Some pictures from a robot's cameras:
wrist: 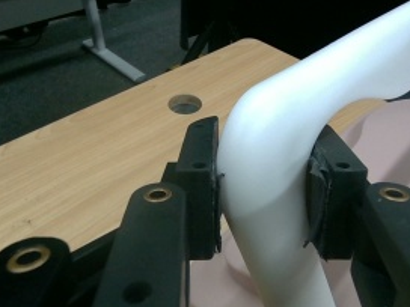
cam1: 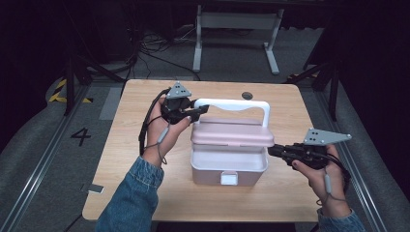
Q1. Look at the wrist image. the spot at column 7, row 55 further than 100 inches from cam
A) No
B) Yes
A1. A

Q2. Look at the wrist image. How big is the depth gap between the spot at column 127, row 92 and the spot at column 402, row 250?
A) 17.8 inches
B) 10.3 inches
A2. A

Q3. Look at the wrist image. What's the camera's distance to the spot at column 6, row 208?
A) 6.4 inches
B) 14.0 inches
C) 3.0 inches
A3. B

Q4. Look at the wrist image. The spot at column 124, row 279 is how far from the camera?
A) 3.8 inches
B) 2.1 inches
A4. B

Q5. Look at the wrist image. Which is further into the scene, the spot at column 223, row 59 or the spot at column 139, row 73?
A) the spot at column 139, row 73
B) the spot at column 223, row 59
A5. A

